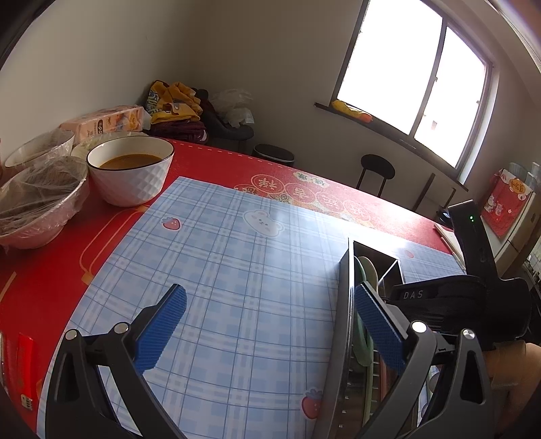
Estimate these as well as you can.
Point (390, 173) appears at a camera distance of 113 centimetres.
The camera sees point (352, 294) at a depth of 20 centimetres.
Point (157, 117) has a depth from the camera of 56 centimetres.
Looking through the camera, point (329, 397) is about 12 centimetres away.
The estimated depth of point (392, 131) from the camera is 118 centimetres.
